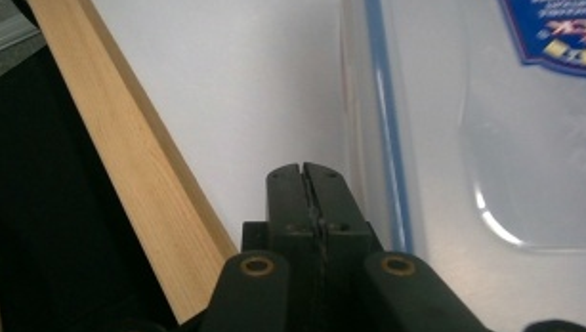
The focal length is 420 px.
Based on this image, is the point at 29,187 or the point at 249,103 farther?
the point at 29,187

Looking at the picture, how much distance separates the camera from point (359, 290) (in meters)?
0.072

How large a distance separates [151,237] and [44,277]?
0.135 m

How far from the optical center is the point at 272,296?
64 millimetres

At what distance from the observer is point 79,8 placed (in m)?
0.233

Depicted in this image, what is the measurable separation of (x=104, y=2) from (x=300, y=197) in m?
0.189

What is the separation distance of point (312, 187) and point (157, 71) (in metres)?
0.132

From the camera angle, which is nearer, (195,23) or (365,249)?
(365,249)

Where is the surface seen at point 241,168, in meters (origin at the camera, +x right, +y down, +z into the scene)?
(-0.022, 0.001, 0.176)

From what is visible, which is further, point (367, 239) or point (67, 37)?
point (67, 37)

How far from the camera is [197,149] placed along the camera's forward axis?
7.09 inches

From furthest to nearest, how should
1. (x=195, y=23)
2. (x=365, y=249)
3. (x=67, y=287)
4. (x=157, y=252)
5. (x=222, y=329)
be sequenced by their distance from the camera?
(x=67, y=287) → (x=195, y=23) → (x=157, y=252) → (x=365, y=249) → (x=222, y=329)

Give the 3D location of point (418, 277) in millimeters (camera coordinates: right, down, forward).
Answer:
(21, 19, 70)

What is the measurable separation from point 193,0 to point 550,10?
0.167m

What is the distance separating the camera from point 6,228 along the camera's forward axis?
0.898 feet

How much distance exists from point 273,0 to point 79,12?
11.4cm

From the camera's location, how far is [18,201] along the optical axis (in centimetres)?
28.2

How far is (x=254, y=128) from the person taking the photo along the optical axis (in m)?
0.185

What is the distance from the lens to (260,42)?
0.679ft

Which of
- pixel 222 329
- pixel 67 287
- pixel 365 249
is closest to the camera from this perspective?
pixel 222 329

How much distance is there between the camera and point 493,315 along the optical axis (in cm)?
13.4

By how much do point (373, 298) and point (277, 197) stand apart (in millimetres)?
35

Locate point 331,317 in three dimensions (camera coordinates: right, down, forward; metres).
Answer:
(0.007, 0.029, 0.079)
